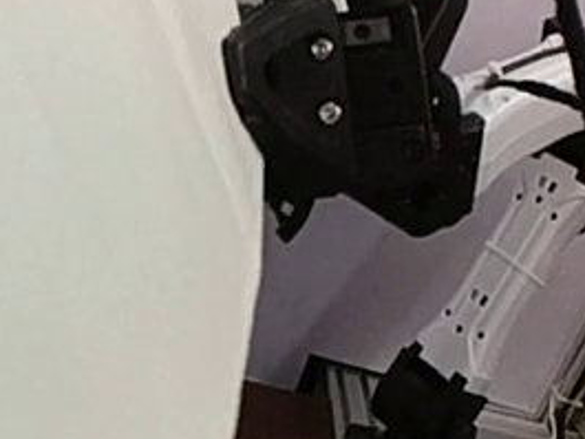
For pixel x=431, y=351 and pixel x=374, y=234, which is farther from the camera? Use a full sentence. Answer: Comparing how far pixel x=431, y=351 and pixel x=374, y=234 are from the camera, the farther is pixel x=374, y=234.
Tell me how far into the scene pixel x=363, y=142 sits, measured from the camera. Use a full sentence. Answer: From where the picture was taken, pixel x=363, y=142 is about 250 mm away.
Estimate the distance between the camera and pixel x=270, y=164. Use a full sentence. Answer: The photo places pixel x=270, y=164 at a depth of 215 mm.
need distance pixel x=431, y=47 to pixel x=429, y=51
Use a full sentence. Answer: A straight line from pixel x=431, y=47 to pixel x=429, y=51 would be 3 mm long.
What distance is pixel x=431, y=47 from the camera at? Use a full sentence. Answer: The z-distance from the camera to pixel x=431, y=47 is 345 mm.
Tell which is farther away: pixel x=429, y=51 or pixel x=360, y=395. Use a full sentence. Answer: In this photo, of pixel x=429, y=51 and pixel x=360, y=395, the more distant one is pixel x=360, y=395.
